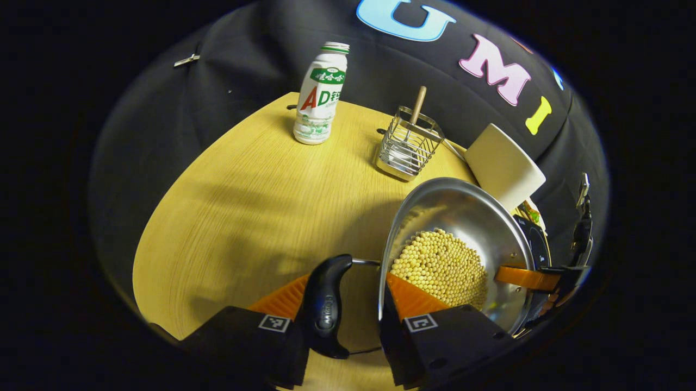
the spot at pixel [409, 178] depth estimate:
26.8 cm
lens-to-spot at pixel [222, 128] distance:
47.1 cm
measured depth of the spot at pixel [251, 89]:
40.5 cm
the spot at pixel [251, 89] to the spot at pixel [397, 97] straight line:
50.6 cm
the spot at pixel [432, 192] or the spot at pixel [302, 111] farther away:
the spot at pixel [302, 111]
